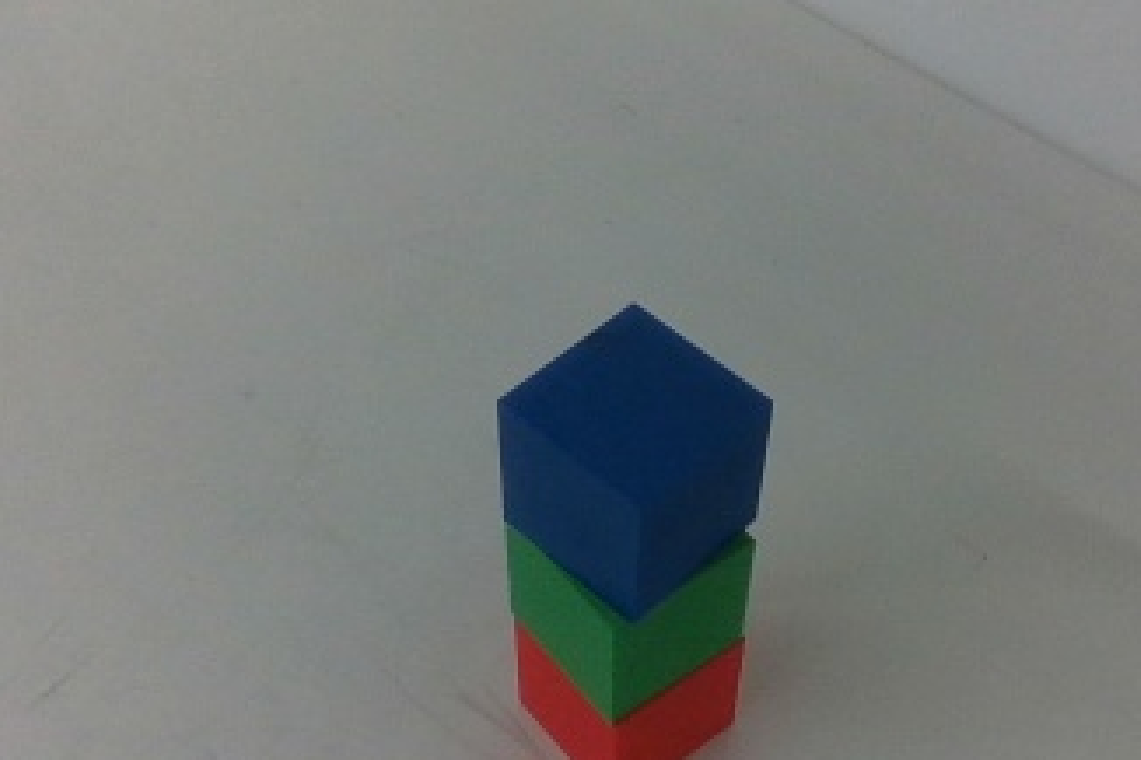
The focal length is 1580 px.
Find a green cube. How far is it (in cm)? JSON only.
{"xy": [621, 656], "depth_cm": 42.8}
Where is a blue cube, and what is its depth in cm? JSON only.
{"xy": [638, 425], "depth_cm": 38.9}
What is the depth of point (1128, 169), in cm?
69.9
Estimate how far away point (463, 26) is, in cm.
71.5
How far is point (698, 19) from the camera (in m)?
0.727
